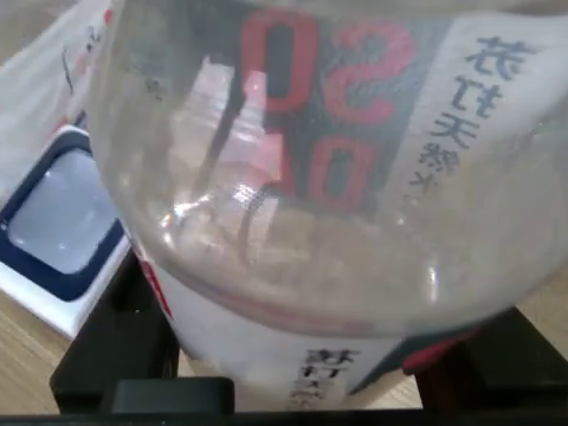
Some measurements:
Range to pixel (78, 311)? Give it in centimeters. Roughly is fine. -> 19 cm
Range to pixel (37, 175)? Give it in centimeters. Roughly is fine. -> 22 cm
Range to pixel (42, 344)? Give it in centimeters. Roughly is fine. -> 23 cm
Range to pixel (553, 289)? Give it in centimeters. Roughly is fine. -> 25 cm
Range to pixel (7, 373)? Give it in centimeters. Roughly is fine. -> 22 cm
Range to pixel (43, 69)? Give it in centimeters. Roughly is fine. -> 24 cm
